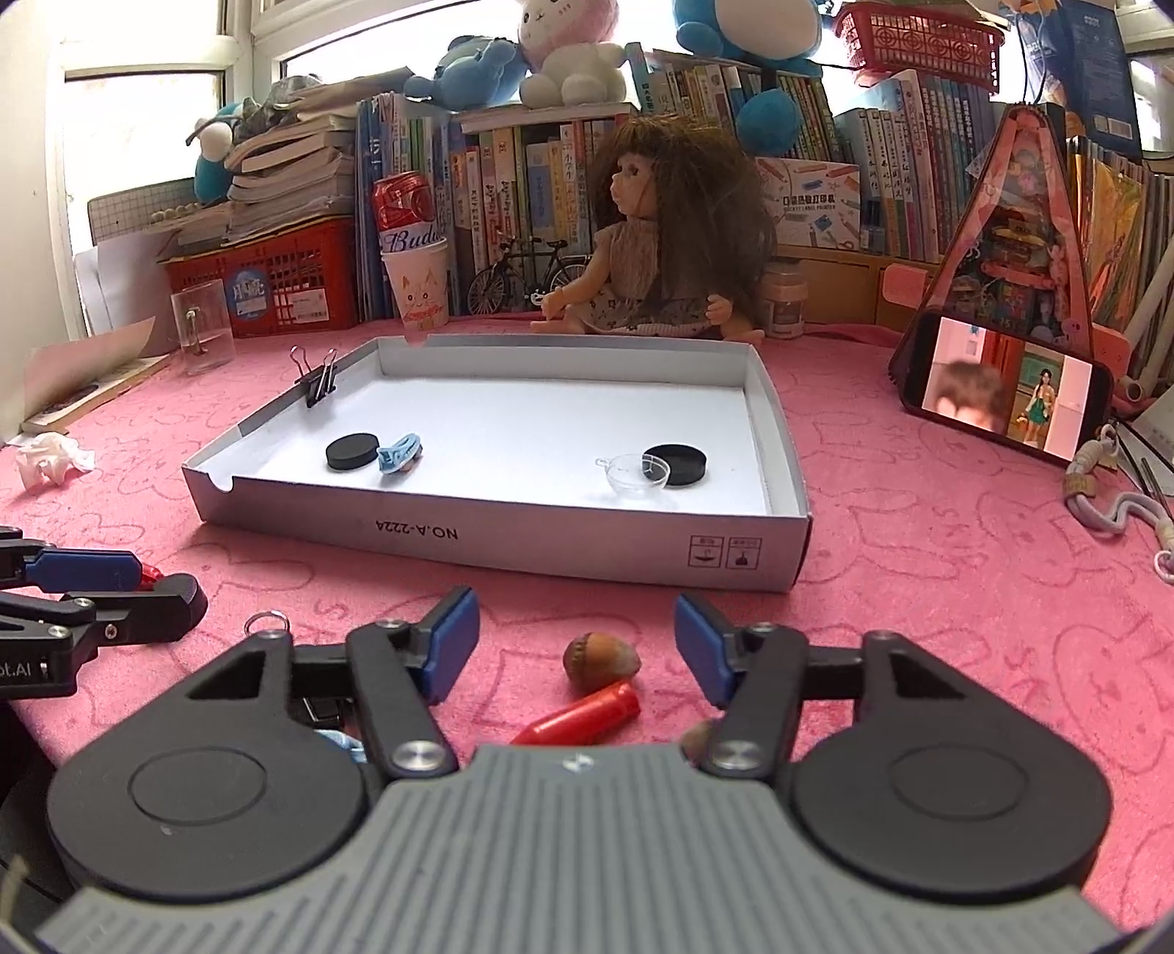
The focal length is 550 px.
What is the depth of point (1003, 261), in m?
0.297
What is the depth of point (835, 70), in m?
0.513
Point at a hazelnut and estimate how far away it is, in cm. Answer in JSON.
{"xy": [600, 658], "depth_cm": 16.3}
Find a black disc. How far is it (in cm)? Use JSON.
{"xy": [354, 450], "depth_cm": 30.4}
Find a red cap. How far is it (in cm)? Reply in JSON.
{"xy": [582, 716], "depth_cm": 14.7}
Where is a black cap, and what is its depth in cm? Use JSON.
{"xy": [685, 465], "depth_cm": 28.0}
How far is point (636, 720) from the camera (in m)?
0.156
